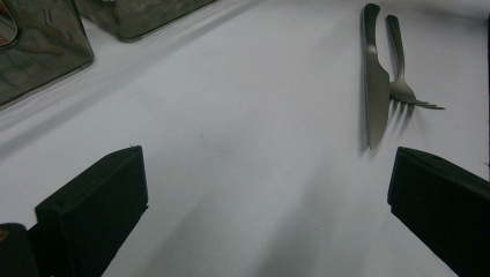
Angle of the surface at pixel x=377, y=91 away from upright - 87°
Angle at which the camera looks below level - 53°
